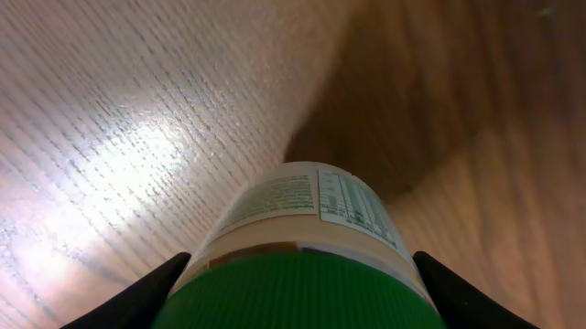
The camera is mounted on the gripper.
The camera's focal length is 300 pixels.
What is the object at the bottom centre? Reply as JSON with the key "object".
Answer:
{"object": "pale container with a green top and a printed label"}
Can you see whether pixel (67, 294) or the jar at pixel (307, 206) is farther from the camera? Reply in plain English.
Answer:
Pixel (67, 294) is farther.
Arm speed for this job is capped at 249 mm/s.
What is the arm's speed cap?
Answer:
249 mm/s
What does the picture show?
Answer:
A gripper holds a pale container with a green top and a printed label above a wood-grain surface.
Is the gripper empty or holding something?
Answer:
Holding something
